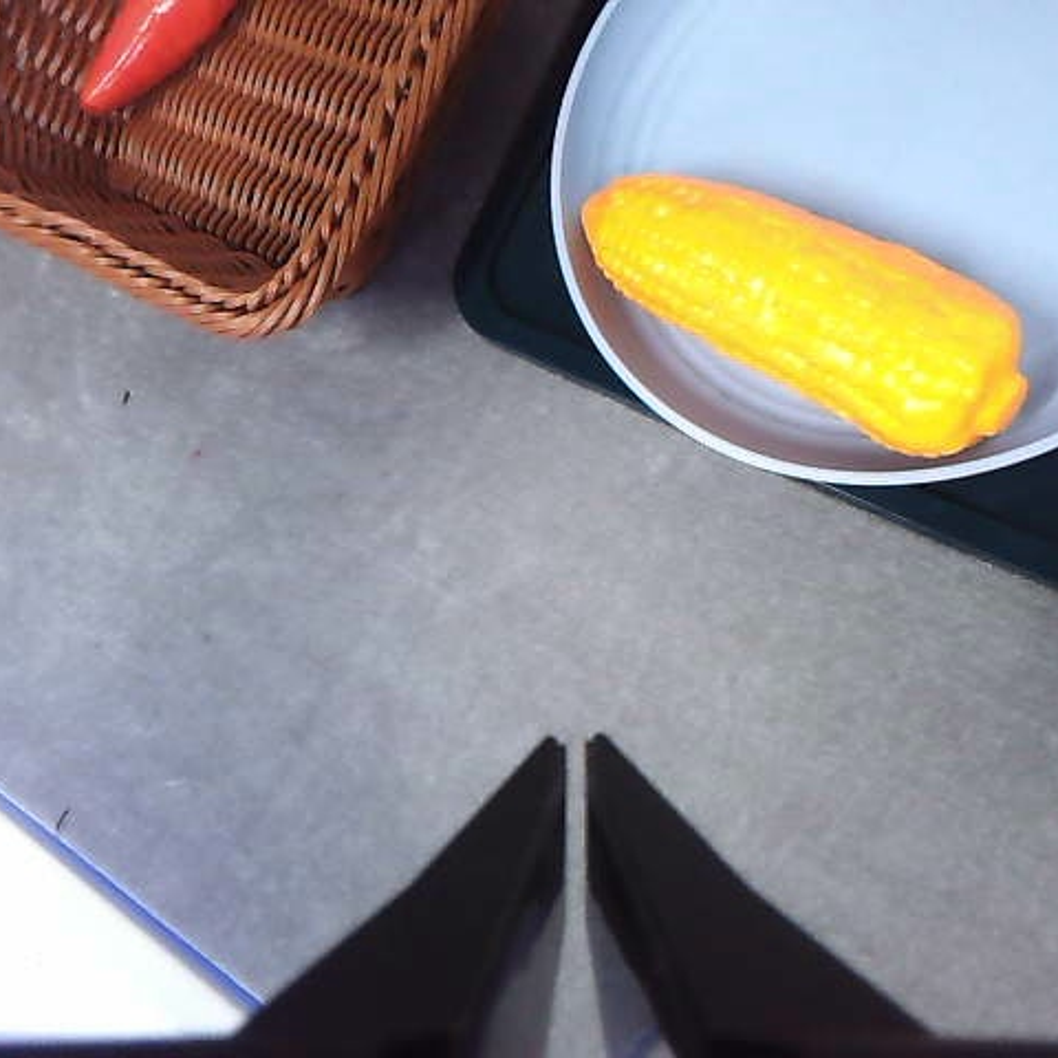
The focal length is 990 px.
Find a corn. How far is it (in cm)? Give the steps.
Pixel: (805, 311)
Endpoints: (606, 185), (1017, 413)
Apparent size = √((1017 − 606)² + (413 − 185)²) = 470 px
Physical size ≈ 13.5 cm
Depth = focal length × physical size / apparent size = 990 × 13.5 / 470 = 28.4 cm
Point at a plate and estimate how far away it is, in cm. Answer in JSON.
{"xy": [730, 91], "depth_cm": 32.4}
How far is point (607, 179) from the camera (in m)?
0.319
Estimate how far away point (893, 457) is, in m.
0.271
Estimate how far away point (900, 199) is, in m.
0.299
